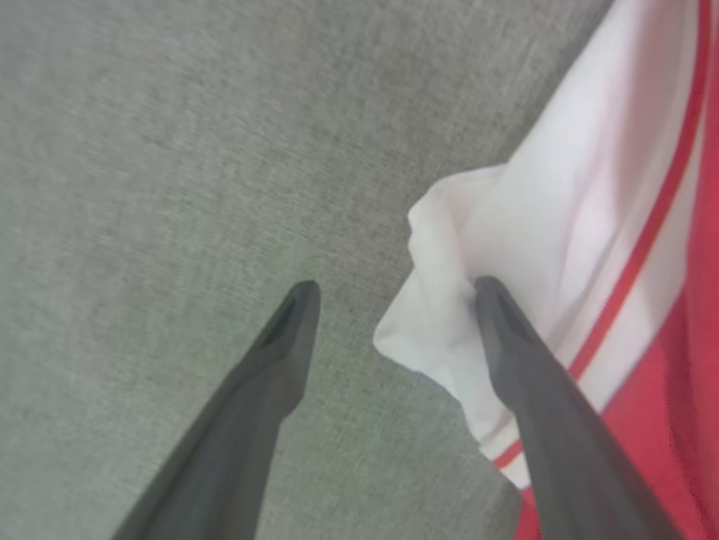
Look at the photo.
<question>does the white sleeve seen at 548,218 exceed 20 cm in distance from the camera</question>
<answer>No</answer>
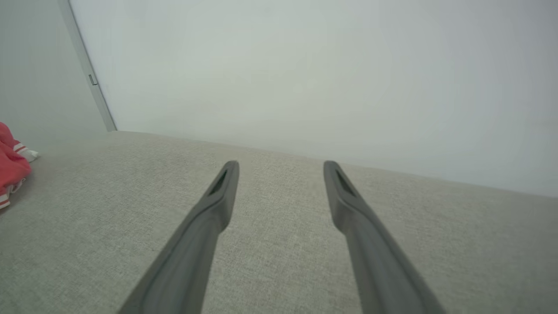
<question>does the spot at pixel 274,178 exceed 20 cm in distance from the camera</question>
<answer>Yes</answer>
